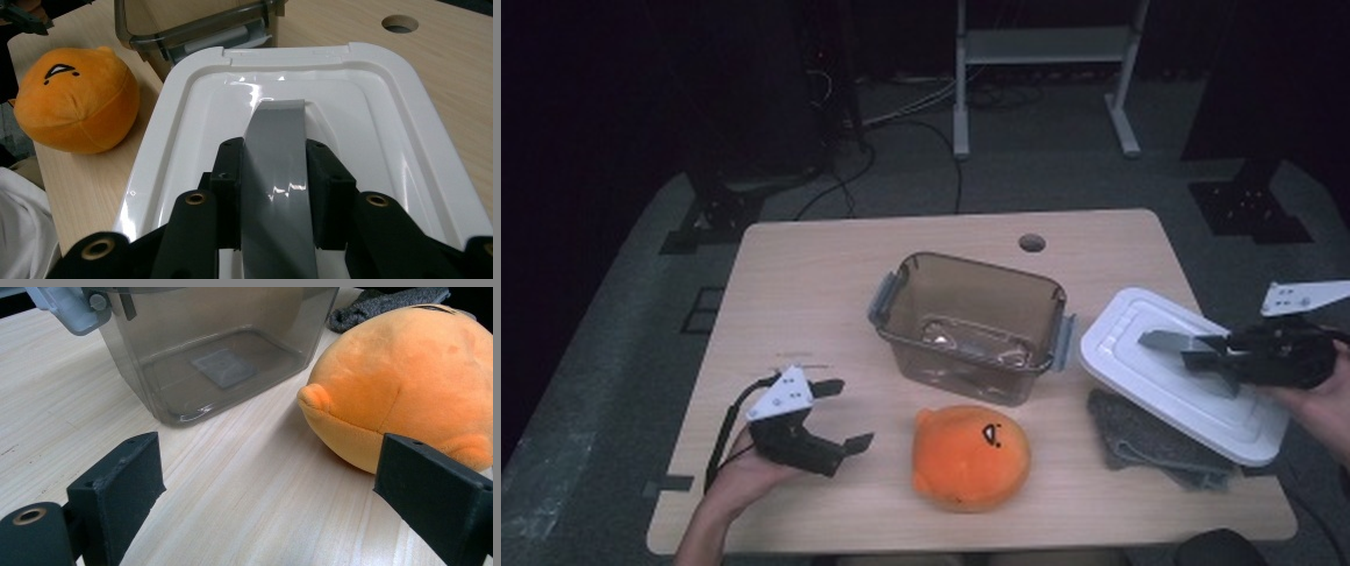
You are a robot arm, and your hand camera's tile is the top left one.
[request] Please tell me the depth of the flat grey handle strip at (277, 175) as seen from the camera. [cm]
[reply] 8.4
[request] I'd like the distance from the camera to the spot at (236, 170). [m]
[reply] 0.077
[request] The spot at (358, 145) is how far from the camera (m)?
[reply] 0.148
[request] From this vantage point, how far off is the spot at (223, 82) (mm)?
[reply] 188
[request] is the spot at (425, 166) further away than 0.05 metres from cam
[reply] Yes.
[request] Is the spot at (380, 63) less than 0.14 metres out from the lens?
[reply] No.
